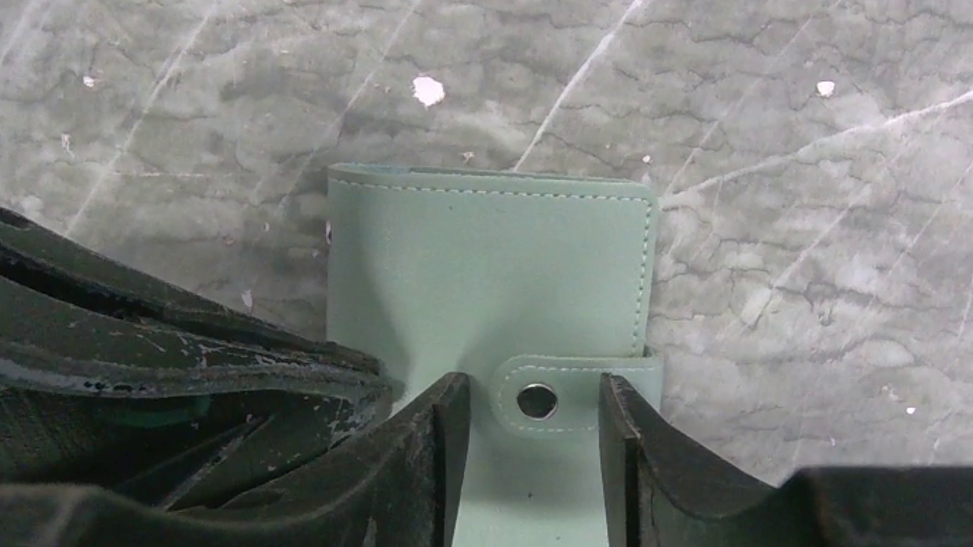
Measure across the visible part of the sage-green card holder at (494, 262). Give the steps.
Real size ≈ 7.1 cm
Edges: (388, 367), (662, 371)
Apparent size = √((662 − 388)² + (371 − 367)²) = 274 px
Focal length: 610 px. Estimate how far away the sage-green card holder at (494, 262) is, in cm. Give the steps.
Depth = focal length × real size ÷ apparent size = 610 × 7.1 ÷ 274 = 15.8 cm
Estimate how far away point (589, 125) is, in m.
0.149
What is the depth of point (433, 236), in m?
0.147
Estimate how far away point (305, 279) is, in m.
0.153
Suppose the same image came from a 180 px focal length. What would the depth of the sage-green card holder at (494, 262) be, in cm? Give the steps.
Depth = focal length × real size ÷ apparent size = 180 × 7.1 ÷ 274 = 4.7 cm
